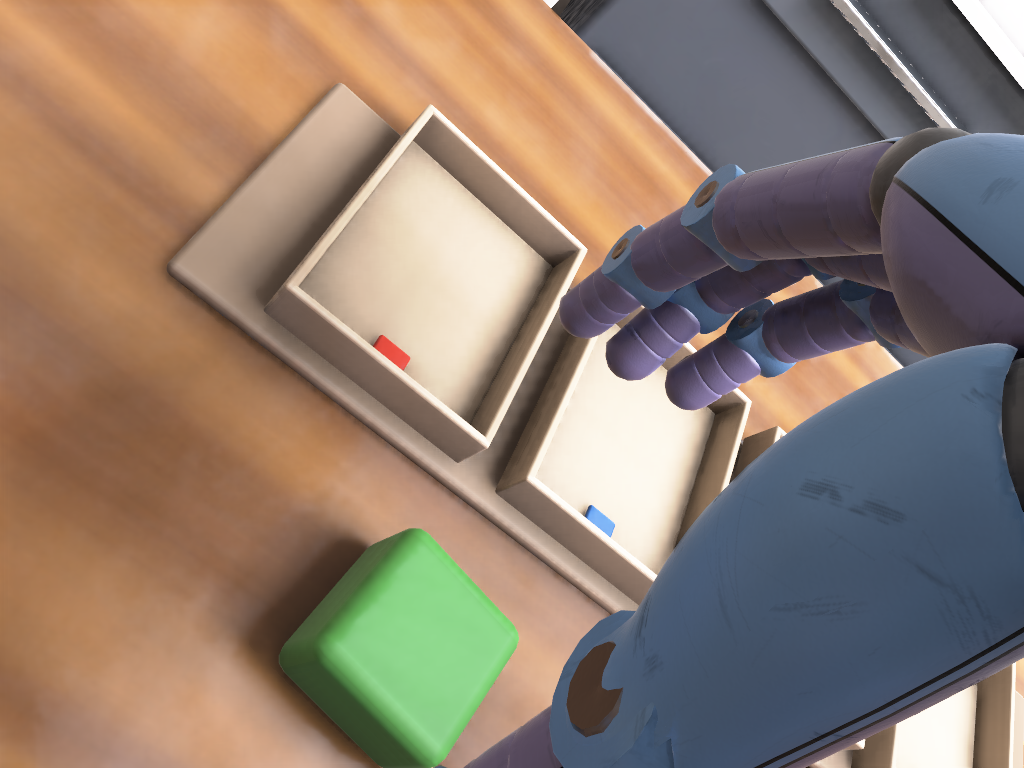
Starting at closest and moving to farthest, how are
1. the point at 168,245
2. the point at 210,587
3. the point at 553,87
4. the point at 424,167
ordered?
1. the point at 210,587
2. the point at 168,245
3. the point at 424,167
4. the point at 553,87

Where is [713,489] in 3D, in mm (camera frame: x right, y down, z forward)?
(73, 38, 323)

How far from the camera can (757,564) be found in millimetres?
89

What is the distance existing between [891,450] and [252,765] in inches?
7.45

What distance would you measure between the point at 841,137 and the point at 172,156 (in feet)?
3.681

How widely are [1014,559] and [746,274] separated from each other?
0.132 metres

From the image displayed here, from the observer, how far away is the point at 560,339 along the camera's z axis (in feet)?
1.057

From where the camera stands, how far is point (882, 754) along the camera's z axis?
328 mm

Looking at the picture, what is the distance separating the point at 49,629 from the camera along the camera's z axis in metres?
0.203

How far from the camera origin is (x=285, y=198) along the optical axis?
0.274 m

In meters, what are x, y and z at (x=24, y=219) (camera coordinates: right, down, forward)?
(-0.126, -0.043, 0.231)

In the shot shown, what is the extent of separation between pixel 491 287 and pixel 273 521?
0.369 feet

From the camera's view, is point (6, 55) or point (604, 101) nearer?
point (6, 55)

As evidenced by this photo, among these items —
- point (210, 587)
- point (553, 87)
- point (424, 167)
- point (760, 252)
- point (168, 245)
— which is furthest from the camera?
point (553, 87)

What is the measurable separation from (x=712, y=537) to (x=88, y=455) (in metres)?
0.178

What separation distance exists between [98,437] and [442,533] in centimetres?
10.1

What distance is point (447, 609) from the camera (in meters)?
0.230

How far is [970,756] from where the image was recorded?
0.377m

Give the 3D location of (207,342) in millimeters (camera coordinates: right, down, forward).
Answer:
(-85, -12, 249)

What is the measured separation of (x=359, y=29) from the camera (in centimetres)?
32.3

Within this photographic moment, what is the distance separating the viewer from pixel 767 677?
8.9cm

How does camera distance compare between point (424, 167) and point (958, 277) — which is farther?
point (424, 167)
